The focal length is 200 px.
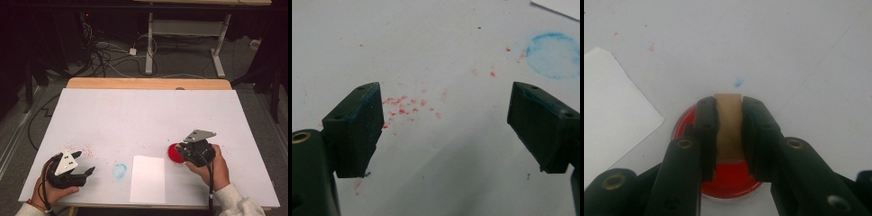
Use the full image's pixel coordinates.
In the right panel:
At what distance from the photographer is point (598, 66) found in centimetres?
17.4

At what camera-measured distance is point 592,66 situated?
174 mm

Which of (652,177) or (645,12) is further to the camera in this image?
(645,12)

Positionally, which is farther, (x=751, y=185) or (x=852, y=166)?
(x=852, y=166)

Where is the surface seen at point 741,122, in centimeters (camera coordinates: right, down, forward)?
(0.7, 0.7, 10.2)

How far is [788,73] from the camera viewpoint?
0.206 meters

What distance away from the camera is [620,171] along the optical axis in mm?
60

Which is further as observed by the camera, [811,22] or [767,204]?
[811,22]

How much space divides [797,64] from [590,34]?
219 mm

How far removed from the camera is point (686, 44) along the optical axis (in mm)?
203

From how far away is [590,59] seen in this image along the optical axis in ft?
0.580

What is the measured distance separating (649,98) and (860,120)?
196mm

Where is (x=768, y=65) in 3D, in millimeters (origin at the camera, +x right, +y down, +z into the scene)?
(42, -43, 206)

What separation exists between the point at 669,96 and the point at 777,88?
4.07 inches

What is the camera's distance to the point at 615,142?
0.480 feet

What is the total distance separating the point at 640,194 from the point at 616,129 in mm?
111

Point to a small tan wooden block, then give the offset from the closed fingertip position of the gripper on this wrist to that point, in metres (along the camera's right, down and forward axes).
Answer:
[728, 129], offset (0.000, 0.004, -0.011)

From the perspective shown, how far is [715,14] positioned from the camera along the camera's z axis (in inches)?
9.11
